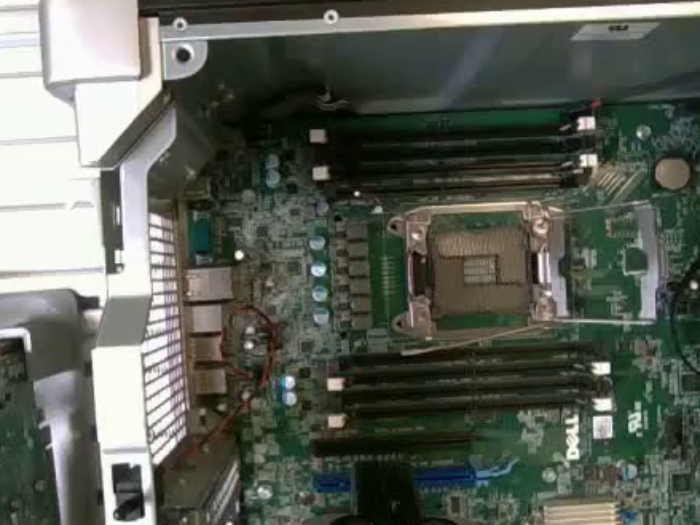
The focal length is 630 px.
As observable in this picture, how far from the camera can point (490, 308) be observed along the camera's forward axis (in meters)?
0.360

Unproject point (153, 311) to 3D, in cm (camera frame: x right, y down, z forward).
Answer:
(-8.3, 2.1, 26.4)

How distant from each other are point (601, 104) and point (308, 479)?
0.272m

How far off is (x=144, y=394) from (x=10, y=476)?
6.24 inches

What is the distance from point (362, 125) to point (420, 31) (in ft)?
0.460

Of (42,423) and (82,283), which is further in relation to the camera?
(82,283)

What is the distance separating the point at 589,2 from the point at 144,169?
0.550ft

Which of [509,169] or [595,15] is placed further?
[509,169]

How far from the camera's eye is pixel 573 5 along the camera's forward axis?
0.737ft

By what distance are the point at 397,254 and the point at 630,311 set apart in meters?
0.139

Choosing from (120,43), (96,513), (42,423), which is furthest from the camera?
(96,513)

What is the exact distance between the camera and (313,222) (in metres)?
0.360

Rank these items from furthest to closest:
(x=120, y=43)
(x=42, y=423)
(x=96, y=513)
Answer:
(x=96, y=513)
(x=42, y=423)
(x=120, y=43)

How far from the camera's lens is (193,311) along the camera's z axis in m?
0.329

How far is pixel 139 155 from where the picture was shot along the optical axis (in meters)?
0.224

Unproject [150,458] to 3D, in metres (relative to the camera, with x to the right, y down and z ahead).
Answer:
(-0.067, 0.066, 0.207)

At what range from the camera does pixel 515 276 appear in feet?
1.183

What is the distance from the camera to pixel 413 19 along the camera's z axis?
21.6cm

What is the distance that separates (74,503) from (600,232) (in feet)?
1.143

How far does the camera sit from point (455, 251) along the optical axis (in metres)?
0.360

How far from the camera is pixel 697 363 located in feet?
1.195

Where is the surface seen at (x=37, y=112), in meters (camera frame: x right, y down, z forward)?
(-0.189, -0.091, 0.379)
